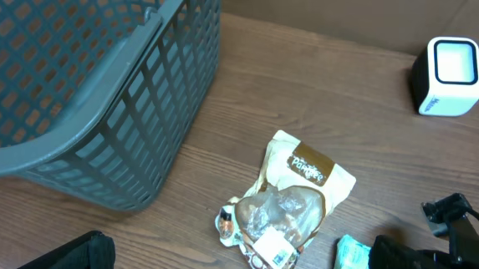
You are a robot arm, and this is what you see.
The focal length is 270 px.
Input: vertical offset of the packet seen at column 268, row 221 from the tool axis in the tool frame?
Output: 7.4 in down
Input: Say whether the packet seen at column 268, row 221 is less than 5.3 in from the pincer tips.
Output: no
